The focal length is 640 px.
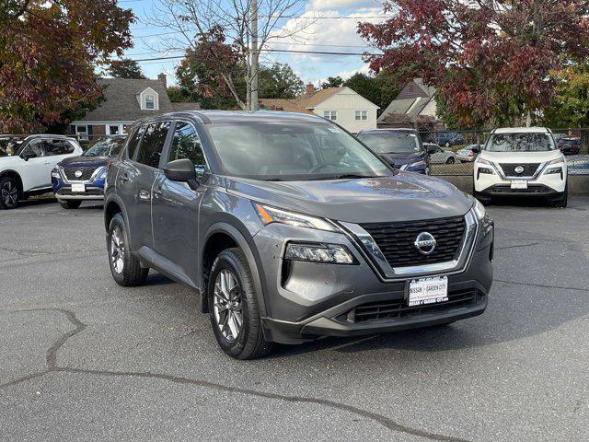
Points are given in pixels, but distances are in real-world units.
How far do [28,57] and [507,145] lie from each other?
41.6ft

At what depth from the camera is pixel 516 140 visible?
14.5m

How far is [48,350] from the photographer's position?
16.0 ft

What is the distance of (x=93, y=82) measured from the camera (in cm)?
2341

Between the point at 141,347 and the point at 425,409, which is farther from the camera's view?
the point at 141,347

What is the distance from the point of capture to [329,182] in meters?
4.82

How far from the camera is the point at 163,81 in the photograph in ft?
213

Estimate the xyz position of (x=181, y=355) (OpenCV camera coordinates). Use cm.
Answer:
(-83, 99, 470)

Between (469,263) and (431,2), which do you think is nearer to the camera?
(469,263)

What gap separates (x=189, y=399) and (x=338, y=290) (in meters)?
1.13

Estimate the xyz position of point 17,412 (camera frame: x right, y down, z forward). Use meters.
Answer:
(-1.62, 1.12, 3.75)

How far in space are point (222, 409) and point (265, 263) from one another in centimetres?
93

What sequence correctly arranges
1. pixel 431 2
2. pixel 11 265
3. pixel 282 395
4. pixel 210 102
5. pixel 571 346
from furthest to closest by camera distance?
1. pixel 210 102
2. pixel 431 2
3. pixel 11 265
4. pixel 571 346
5. pixel 282 395

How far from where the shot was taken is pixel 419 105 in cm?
7562

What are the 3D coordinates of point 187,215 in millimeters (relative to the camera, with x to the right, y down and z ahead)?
(-857, -40, 5117)

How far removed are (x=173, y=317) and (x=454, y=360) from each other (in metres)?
2.52

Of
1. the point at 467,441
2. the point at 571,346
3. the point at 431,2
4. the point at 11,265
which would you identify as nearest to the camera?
the point at 467,441

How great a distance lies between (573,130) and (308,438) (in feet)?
59.8

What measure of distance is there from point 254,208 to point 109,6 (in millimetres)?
14981

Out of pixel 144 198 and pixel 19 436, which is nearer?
pixel 19 436

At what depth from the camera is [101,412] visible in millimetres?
3750

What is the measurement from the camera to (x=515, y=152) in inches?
553

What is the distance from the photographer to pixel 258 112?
601 cm
